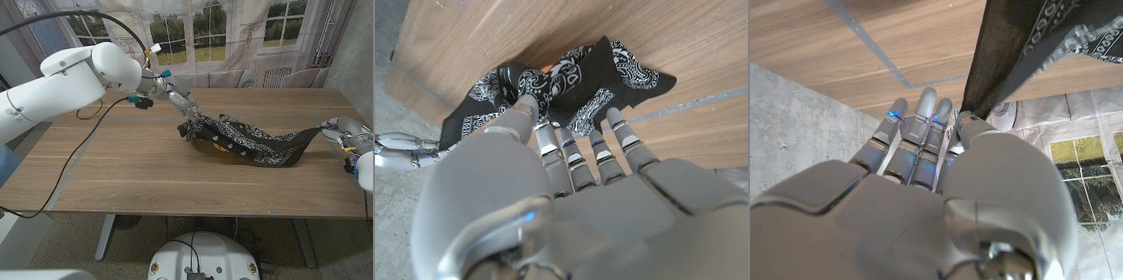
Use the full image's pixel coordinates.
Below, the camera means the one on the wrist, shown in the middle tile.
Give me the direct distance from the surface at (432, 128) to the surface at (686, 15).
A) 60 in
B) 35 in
B)
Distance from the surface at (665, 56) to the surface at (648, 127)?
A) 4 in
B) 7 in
B)
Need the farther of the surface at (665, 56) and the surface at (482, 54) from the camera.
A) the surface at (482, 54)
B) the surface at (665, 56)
A)
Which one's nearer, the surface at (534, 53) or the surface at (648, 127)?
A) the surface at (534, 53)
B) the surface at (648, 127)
A)
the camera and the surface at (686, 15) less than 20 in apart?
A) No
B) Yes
B)
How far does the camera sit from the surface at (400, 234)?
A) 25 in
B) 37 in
A)
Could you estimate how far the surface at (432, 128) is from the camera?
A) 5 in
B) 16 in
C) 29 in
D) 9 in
C)
